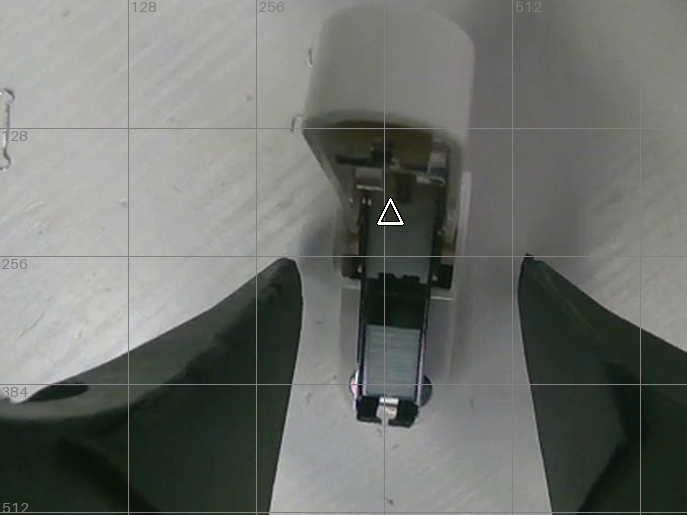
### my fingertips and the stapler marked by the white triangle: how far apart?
roughly 2.4 cm

